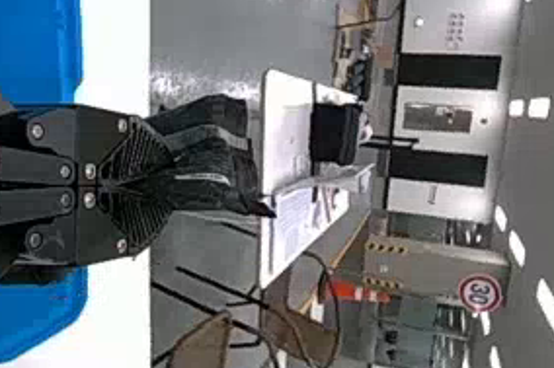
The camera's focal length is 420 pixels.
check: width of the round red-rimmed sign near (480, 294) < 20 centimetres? No.
